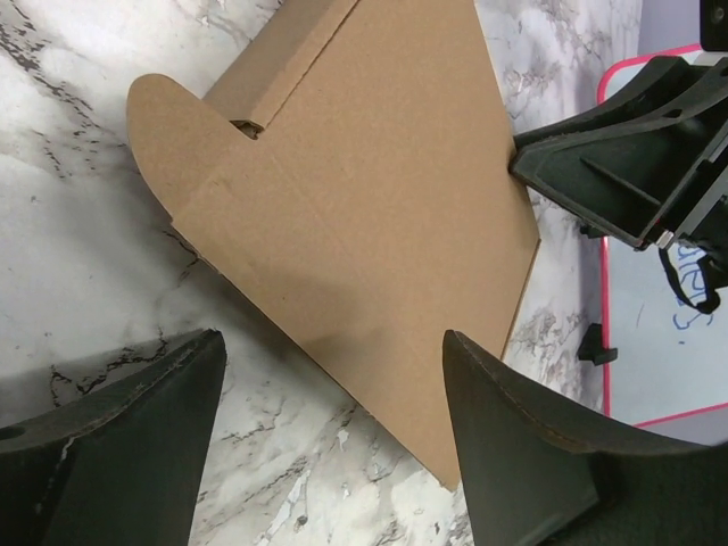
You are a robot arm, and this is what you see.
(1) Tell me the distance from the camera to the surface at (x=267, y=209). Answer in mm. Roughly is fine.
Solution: 128mm
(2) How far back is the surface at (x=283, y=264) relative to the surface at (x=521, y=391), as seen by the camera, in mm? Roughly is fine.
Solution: 39mm
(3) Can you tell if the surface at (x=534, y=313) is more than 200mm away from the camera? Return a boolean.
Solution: true
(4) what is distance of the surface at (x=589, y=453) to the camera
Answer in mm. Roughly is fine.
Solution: 57mm
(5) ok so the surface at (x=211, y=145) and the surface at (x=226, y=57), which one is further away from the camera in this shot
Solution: the surface at (x=226, y=57)
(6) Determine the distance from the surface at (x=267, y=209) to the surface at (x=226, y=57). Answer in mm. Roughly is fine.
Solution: 54mm
